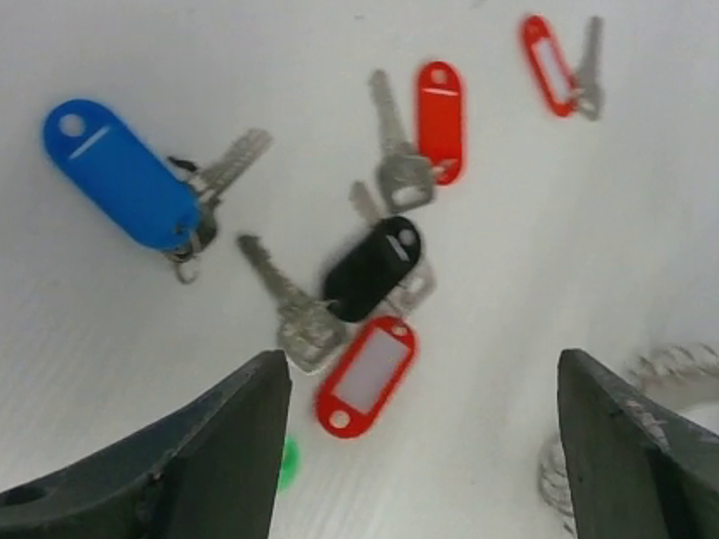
If a robot told to pick up whichever of the blue key at (123, 176) or the black key at (373, 268) is on the left grabbed the wrong one, which did it grab? Return JSON. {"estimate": "the black key"}
To correct an aim that landed on the black key at (373, 268) when the blue key at (123, 176) was the target, which way in the image should it move, left or right? Return JSON. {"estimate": "left"}
Picture a shutter sliding up over the image from the bottom. Which gets covered first: the black key at (373, 268) or the blue key at (123, 176)? Return JSON. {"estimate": "the black key"}
If pixels are streamed from the bottom row upward, does the black key at (373, 268) arrive before the blue key at (123, 176)? Return JSON. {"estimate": "yes"}
